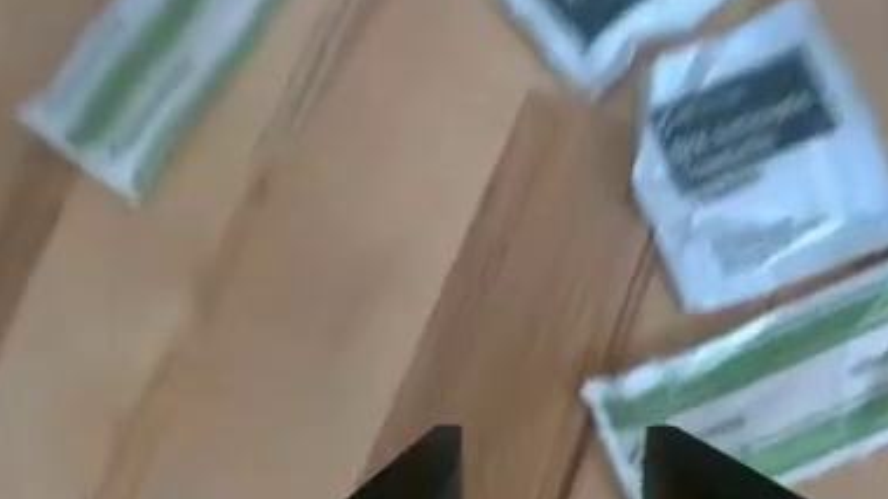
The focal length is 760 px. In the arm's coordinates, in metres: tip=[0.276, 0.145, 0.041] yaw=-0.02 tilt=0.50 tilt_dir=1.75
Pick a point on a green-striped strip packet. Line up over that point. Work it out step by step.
Green-striped strip packet: at (811, 380)
Where the gripper would land: (567, 443)
Offset right in the picture ≈ 0.050 m
Offset up in the picture ≈ 0.013 m
Picture right, in the arm's axes = (cos(yaw), sin(yaw)) = (cos(-0.02), sin(-0.02)) = (1.000, -0.020)
Picture up, in the arm's axes = (-sin(yaw), cos(yaw)) = (0.020, 1.000)
Move = offset right × picture right + offset up × picture up = 0.050 × (1.000, -0.020) + 0.013 × (0.020, 1.000) = (0.050, 0.012) m
Target = tip + move = (0.276, 0.145) + (0.050, 0.012) = (0.326, 0.157) m
Length of the move = √(0.050² + 0.012²) = 0.051 m
Lined up to begin with (within 0.02 m)? 0.051 ≥ 0.02, so no
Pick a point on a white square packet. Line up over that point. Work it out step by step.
White square packet: at (764, 146)
Where the gripper would land: (567, 443)
Offset right in the picture ≈ 0.042 m
Offset up in the picture ≈ 0.063 m
Picture right, in the arm's axes = (cos(yaw), sin(yaw)) = (cos(-0.02), sin(-0.02)) = (1.000, -0.020)
Picture up, in the arm's axes = (-sin(yaw), cos(yaw)) = (0.020, 1.000)
Move = offset right × picture right + offset up × picture up = 0.042 × (1.000, -0.020) + 0.063 × (0.020, 1.000) = (0.043, 0.062) m
Target = tip + move = (0.276, 0.145) + (0.043, 0.062) = (0.319, 0.207) m
Length of the move = √(0.043² + 0.062²) = 0.075 m
Lined up to begin with (within 0.02 m)? 0.075 ≥ 0.02, so no
